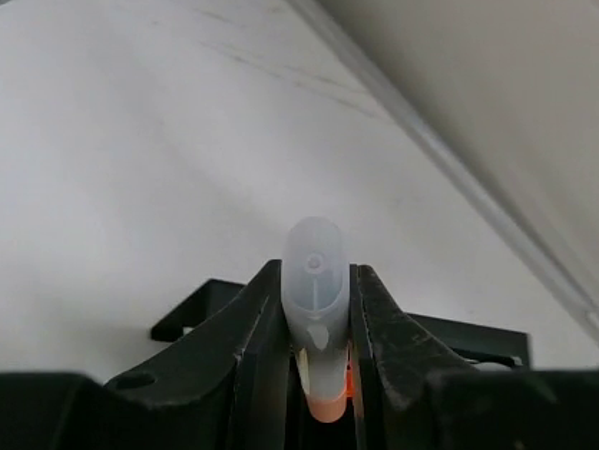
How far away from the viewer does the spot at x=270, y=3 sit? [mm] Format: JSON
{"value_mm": 492}
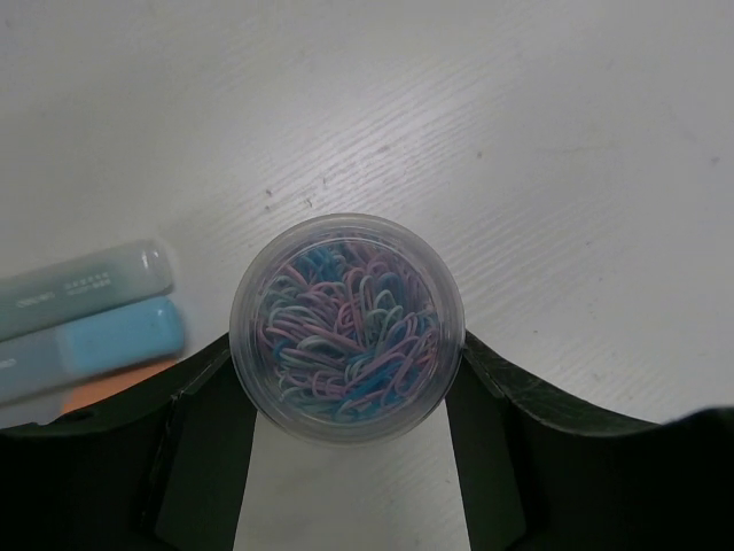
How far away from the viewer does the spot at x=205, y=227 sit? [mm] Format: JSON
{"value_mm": 200}
